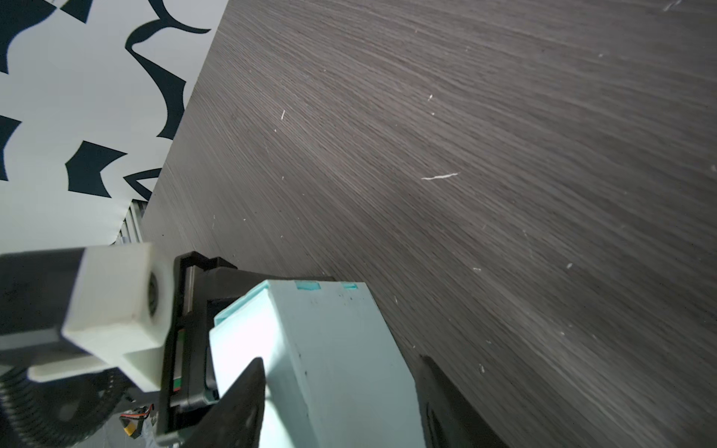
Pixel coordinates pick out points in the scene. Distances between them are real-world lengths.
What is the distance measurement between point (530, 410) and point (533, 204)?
0.337ft

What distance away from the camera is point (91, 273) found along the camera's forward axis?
0.084 m

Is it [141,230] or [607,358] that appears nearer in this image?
[607,358]

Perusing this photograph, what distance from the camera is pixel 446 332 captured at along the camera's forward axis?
0.158 m

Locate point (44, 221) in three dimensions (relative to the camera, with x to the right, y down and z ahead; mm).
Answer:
(-549, -10, 461)

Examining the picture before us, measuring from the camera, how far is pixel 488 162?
155 millimetres

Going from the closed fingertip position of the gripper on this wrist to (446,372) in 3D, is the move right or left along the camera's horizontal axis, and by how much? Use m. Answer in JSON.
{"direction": "right", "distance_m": 0.066}

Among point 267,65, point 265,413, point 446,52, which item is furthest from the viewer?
point 267,65

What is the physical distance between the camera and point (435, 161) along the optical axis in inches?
6.86

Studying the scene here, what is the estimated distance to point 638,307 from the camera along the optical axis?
11.4 cm

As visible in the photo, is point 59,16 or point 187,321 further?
point 59,16

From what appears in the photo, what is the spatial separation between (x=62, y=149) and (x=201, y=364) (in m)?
0.522

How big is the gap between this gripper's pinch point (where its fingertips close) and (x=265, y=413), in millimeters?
34

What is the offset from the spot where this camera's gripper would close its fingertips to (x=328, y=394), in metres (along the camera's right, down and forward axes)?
(-0.005, 0.013, 0.007)

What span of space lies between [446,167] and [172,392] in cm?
20.5

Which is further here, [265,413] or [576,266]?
[576,266]

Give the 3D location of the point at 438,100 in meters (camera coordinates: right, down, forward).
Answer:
(0.068, -0.084, 0.178)

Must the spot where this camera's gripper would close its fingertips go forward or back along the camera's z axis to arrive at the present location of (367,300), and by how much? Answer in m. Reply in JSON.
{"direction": "forward", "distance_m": 0.085}

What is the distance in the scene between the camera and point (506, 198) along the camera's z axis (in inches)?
5.80

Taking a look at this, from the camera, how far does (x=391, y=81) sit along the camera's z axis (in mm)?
201

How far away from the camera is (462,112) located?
16.8 cm

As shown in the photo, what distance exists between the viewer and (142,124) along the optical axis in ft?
1.531

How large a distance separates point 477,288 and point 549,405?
0.060 meters

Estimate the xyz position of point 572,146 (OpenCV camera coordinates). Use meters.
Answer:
(0.123, -0.040, 0.133)

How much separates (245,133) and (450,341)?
0.304 metres

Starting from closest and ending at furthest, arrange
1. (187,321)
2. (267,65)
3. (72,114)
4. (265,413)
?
(265,413) < (187,321) < (267,65) < (72,114)
